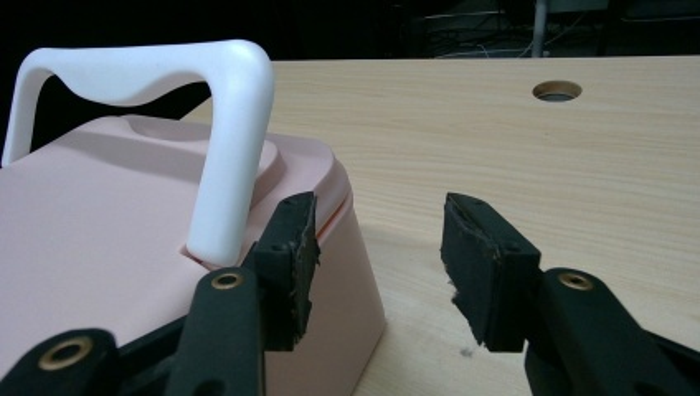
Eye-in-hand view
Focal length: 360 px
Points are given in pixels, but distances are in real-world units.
The distance separating the spot at pixel (326, 215) and the spot at pixel (331, 342) is roughly 7.2 centimetres.
The spot at pixel (132, 240) has a depth from the camera of 14.0 centimetres.
The camera is separated from the spot at pixel (331, 342) by 18.3 centimetres.
Relative to the camera, the spot at pixel (444, 45) sits at a depth of 204.0 centimetres.
Along the camera's viewing axis, the spot at pixel (494, 169) is 34.0 centimetres out.
The camera is separated from the spot at pixel (326, 215) by 15.6 centimetres.
Between the spot at pixel (649, 45) and the spot at pixel (641, 278), the object deeper in the scene is the spot at pixel (649, 45).
A string stretched from the spot at pixel (444, 45) to the spot at pixel (649, 45) would measure 92.7 centimetres.
